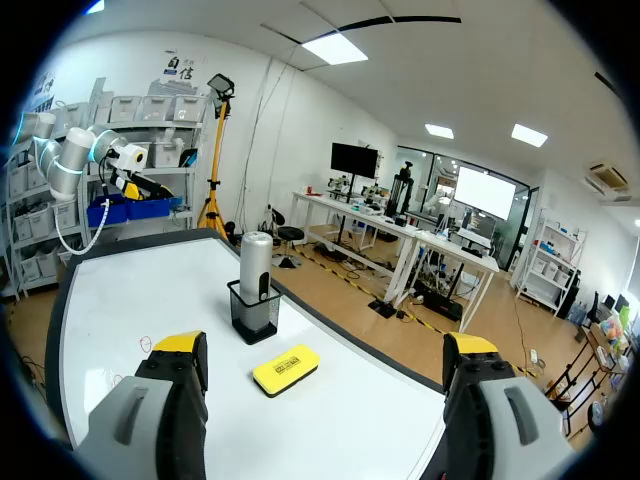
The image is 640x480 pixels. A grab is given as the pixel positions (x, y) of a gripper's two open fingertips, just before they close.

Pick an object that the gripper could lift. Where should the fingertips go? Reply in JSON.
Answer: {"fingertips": [[268, 359], [312, 383]]}

